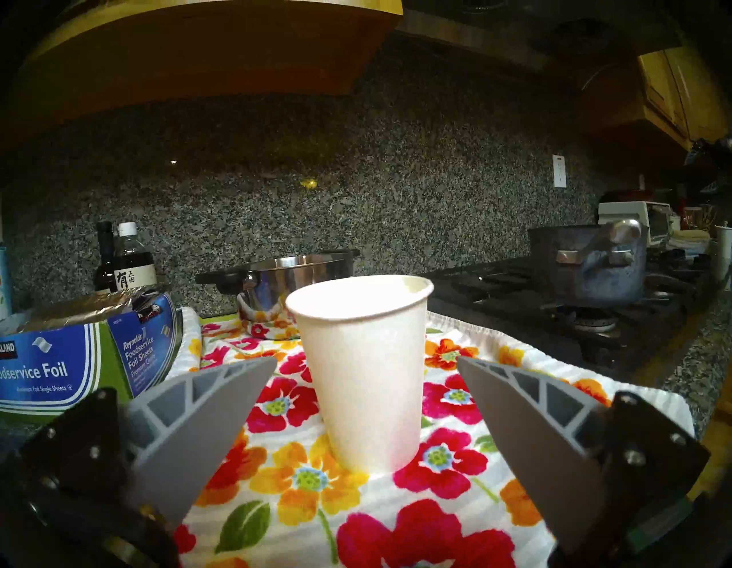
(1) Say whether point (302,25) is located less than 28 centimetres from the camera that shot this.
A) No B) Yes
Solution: A
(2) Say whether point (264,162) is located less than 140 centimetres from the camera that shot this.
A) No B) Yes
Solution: B
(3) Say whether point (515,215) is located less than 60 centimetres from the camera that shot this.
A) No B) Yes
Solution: A
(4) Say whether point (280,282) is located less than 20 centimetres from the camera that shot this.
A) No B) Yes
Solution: A
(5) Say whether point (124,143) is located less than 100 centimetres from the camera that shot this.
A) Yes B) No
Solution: A
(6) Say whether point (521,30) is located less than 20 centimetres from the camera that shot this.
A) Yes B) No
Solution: B
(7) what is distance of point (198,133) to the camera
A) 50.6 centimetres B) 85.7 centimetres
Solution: A
